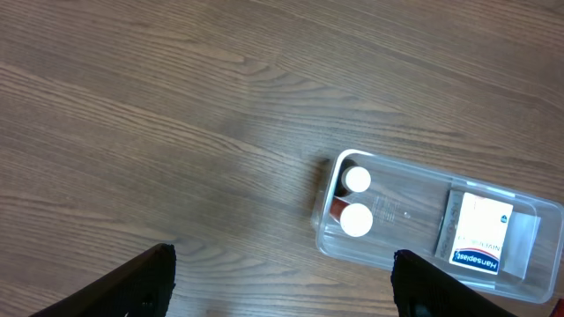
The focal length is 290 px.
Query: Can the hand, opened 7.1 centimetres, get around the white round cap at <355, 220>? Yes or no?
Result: Yes.
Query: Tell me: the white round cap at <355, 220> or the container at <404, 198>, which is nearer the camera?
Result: The white round cap.
